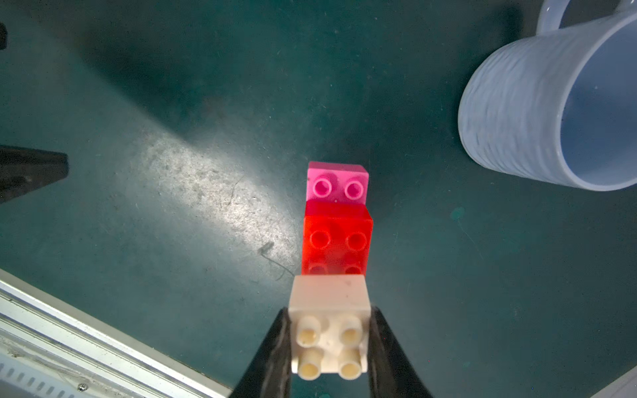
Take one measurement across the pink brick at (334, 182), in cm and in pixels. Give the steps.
True size ≈ 3.1 cm
Opposite edges: (307, 180), (367, 185)
Size in pixels = √((367 − 307)² + (185 − 180)²) = 60 px
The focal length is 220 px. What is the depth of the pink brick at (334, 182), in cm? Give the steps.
Distance = focal length × true size ÷ size in pixels = 220 × 3.1 ÷ 60 = 11.4 cm
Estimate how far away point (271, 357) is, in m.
0.07
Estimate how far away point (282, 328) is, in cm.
8.4
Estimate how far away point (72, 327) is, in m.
0.25
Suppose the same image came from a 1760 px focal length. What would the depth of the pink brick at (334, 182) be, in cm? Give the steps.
Distance = focal length × true size ÷ size in pixels = 1760 × 3.1 ÷ 60 = 90.9 cm
